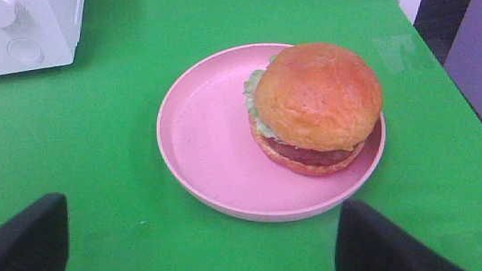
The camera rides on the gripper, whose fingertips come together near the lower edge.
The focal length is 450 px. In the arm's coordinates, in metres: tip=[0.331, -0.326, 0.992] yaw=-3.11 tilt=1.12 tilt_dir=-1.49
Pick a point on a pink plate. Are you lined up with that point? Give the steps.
Pink plate: pixel (206, 135)
Going straight down, the gripper lands: below the picture
Offset right in the picture ~ -0.019 m
Offset up in the picture ~ 0.225 m
Picture right, in the arm's axes = (cos(yaw), sin(yaw)) = (cos(-3.11), sin(-3.11)) = (-1.000, -0.032)
Picture up, in the arm's axes = (-sin(yaw), cos(yaw)) = (0.032, -1.000)
Move = offset right * picture right + offset up * picture up = -0.019 * (-1.000, -0.032) + 0.225 * (0.032, -1.000) = (0.026, -0.224) m
New position = tip + move = (0.331, -0.326) + (0.026, -0.224) = (0.357, -0.550) m
Distance to move = sqrt(0.026**2 + (-0.224)**2) = 0.226 m
Lined up (within 0.02 m)? 0.226 >= 0.02, so no
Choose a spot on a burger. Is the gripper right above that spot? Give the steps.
Burger: pixel (318, 105)
Going straight down, the gripper lands: below the picture
Offset right in the picture ~ 0.066 m
Offset up in the picture ~ 0.166 m
Picture right, in the arm's axes = (cos(yaw), sin(yaw)) = (cos(-3.11), sin(-3.11)) = (-1.000, -0.032)
Picture up, in the arm's axes = (-sin(yaw), cos(yaw)) = (0.032, -1.000)
Move = offset right * picture right + offset up * picture up = 0.066 * (-1.000, -0.032) + 0.166 * (0.032, -1.000) = (-0.061, -0.168) m
New position = tip + move = (0.331, -0.326) + (-0.061, -0.168) = (0.270, -0.494) m
Distance to move = sqrt((-0.061)**2 + (-0.168)**2) = 0.179 m
Lined up (within 0.02 m)? 0.179 >= 0.02, so no
